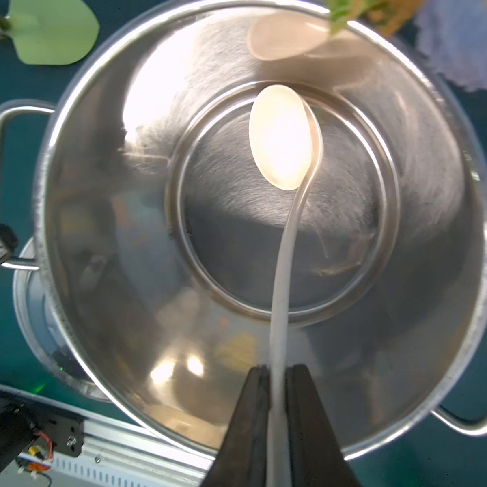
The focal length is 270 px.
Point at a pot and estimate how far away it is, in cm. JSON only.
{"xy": [161, 215], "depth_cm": 29.5}
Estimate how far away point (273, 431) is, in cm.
7.4
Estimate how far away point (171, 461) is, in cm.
42.0
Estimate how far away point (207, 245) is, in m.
0.336
